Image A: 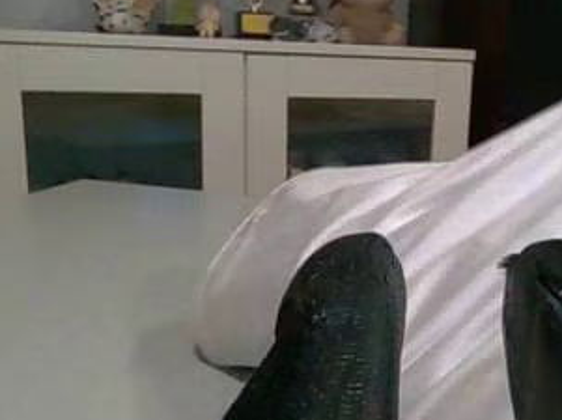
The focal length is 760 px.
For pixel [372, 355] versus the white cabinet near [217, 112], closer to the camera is pixel [372, 355].
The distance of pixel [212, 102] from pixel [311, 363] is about 1.073 m.
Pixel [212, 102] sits 1.123 m from the camera.
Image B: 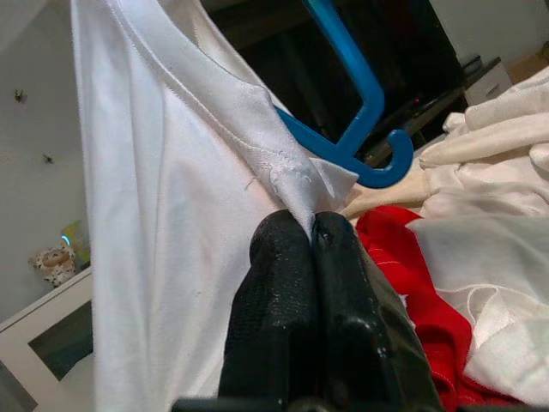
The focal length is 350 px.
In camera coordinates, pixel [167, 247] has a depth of 0.116 m.
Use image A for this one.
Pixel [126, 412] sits 0.396 m from the camera.
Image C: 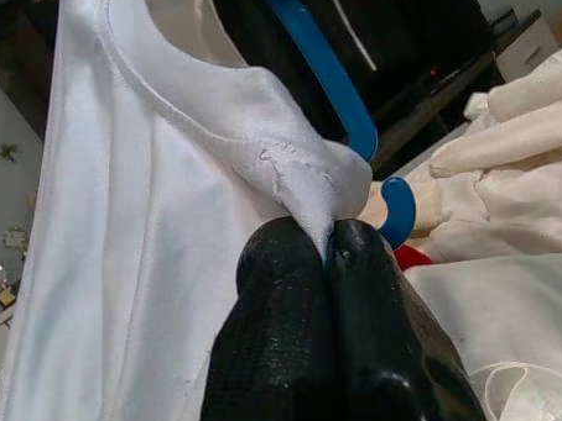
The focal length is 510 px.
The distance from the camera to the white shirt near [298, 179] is 0.089 m.
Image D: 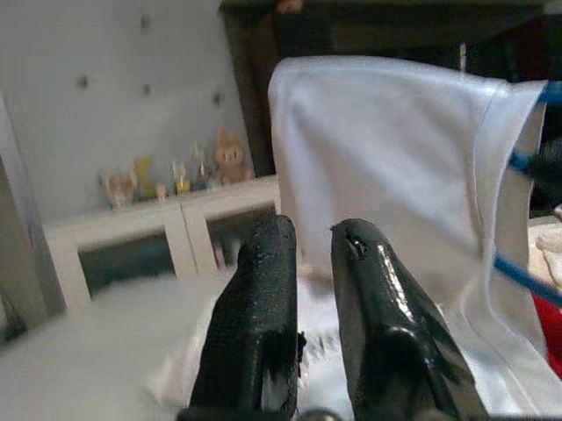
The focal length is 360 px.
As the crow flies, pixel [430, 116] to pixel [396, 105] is 0.025 m.
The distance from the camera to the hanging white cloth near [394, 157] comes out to 0.225 m.
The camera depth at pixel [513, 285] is 0.191 m.
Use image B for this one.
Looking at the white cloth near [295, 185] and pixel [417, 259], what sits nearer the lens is the white cloth near [295, 185].
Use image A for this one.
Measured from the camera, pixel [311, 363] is 0.069 m away.
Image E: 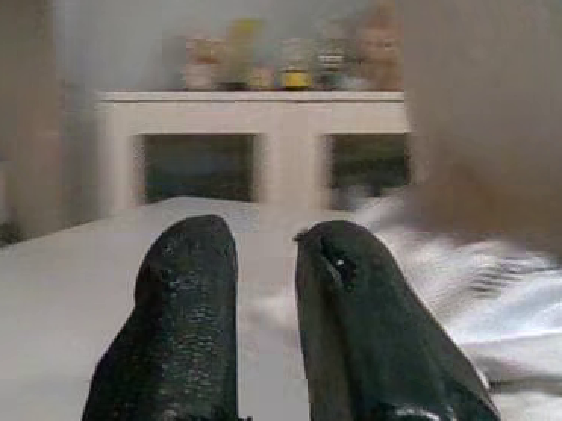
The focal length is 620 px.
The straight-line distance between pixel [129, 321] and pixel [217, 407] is 0.021 m.
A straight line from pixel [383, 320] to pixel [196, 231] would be 0.032 m long.
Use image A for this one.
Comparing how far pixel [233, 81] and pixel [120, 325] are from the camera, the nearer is pixel [120, 325].
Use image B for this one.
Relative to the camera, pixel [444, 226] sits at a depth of 0.225 m.
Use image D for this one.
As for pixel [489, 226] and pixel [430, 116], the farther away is pixel [430, 116].
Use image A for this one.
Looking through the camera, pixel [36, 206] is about 0.869 m away.
